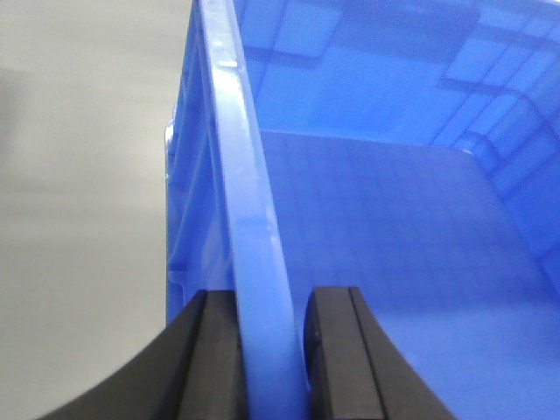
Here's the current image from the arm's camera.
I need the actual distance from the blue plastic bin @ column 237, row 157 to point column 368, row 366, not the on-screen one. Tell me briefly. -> Approximately 0.064 meters.
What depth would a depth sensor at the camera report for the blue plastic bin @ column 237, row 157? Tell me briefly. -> About 0.120 meters.
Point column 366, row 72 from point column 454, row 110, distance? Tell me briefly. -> Roughly 0.116 meters.
